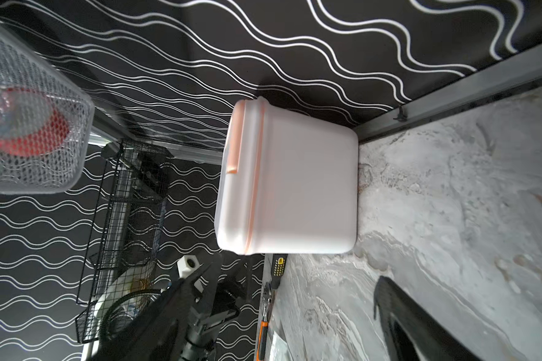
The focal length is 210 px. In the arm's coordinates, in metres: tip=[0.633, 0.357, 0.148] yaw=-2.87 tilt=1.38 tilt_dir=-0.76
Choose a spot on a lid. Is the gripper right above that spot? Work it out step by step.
Lid: at (242, 151)
Spot straight below the gripper: (467, 296)
Gap right in the picture: about -0.062 m
Gap up in the picture: about 0.110 m
Picture right, in the arm's axes = (cos(yaw), sin(yaw)) = (cos(-2.87), sin(-2.87)) = (-0.963, -0.268)
Picture up, in the arm's axes = (-sin(yaw), cos(yaw)) = (0.268, -0.963)
Move = gap right * picture right + gap up * picture up = -0.062 * (-0.963, -0.268) + 0.110 * (0.268, -0.963) = (0.089, -0.089) m
Target = tip + move = (0.633, 0.357) + (0.089, -0.089) = (0.722, 0.268) m
Distance to move = sqrt(0.089^2 + (-0.089)^2) = 0.126 m
Lined up (within 0.02 m)? 0.126 >= 0.02, so no
